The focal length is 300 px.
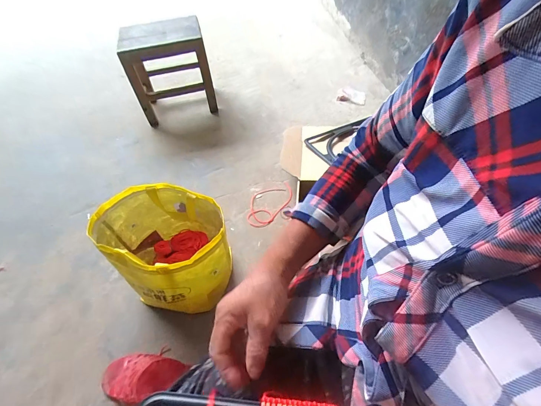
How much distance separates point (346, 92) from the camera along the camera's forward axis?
3.828ft

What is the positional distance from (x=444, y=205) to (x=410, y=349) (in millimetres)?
114

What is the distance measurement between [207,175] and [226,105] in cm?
36.9

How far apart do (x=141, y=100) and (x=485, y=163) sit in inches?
47.50

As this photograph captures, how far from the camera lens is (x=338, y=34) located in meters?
1.421

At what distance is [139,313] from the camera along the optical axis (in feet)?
2.433

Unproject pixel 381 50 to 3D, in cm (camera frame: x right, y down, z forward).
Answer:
(42.9, -59.0, 115.2)

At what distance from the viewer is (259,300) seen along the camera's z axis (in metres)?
0.338

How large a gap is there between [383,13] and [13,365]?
1.503m

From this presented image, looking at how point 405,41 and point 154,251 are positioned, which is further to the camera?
point 405,41

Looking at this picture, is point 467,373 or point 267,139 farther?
point 267,139

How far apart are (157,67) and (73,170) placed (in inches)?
18.80

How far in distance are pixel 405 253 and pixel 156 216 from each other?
2.148ft

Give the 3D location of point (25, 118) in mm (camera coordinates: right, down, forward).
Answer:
(-1023, -354, 1243)

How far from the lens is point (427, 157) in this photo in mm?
256

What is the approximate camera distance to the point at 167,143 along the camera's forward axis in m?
1.080

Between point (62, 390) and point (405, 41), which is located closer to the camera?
point (62, 390)

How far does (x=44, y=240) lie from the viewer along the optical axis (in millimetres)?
860

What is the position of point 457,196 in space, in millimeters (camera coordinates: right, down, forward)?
(142, -5, 225)

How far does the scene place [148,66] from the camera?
1.087 m

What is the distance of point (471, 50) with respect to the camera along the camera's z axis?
0.715 feet

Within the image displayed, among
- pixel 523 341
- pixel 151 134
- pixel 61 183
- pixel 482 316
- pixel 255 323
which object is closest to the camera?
pixel 523 341

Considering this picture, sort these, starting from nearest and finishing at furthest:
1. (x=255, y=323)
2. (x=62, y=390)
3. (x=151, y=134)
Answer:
(x=255, y=323)
(x=62, y=390)
(x=151, y=134)
